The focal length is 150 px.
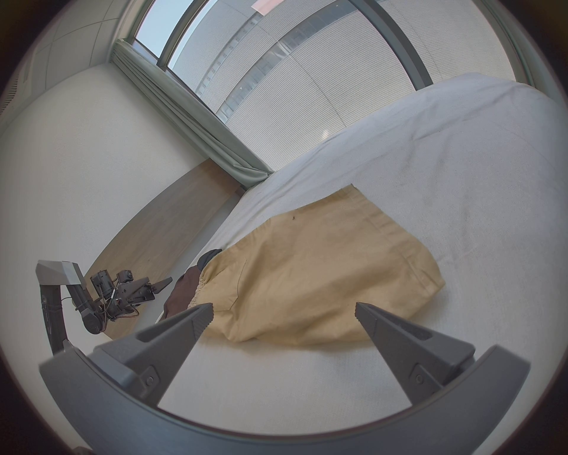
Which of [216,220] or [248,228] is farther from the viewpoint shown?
[216,220]

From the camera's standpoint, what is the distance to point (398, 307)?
0.108m

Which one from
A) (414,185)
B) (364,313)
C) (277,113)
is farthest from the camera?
(277,113)

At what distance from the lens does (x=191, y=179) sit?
41.93 inches

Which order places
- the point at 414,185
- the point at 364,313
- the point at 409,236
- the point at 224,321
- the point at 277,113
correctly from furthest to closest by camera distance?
the point at 277,113 > the point at 224,321 > the point at 414,185 > the point at 409,236 > the point at 364,313

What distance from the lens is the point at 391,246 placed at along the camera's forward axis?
0.149 m

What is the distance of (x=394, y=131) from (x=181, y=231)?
1202 millimetres

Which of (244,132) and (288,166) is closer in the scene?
(288,166)

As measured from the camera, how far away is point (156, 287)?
33.6 cm

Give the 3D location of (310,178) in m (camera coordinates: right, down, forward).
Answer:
(0.100, -0.177, 0.530)

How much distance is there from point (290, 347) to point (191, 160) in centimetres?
142.9

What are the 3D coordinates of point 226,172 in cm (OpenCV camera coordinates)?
(-46.1, -46.0, 118.4)

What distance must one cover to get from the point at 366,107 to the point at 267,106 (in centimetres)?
69.0

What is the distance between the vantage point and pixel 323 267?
192 mm

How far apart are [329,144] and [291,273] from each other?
774 millimetres

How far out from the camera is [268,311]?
0.183m

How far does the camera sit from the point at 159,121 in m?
0.948

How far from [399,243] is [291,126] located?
3.807ft

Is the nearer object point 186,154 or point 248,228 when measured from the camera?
point 248,228

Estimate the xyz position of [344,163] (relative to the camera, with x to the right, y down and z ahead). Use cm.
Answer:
(18.9, -19.5, 42.7)

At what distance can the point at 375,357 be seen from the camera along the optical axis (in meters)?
0.096

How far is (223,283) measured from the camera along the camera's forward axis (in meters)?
0.305

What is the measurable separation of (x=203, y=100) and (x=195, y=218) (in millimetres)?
1031
